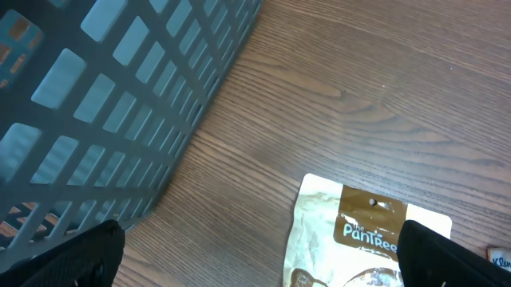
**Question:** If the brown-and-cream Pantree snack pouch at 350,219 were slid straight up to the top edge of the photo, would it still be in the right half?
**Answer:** Yes.

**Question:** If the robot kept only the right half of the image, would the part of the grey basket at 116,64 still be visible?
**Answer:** No.

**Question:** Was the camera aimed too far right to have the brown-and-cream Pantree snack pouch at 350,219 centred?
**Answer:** No.

